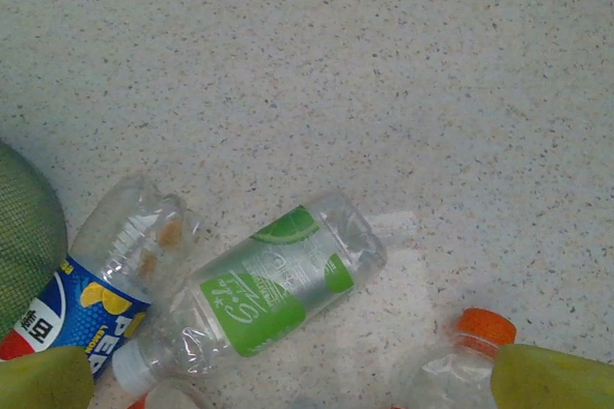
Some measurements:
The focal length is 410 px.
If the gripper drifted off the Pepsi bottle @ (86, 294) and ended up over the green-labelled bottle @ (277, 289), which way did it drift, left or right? Right
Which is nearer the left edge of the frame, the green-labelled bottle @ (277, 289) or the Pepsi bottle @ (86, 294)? The Pepsi bottle
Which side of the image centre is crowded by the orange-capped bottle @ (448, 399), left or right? Right
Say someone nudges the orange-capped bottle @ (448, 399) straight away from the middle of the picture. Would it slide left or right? Right
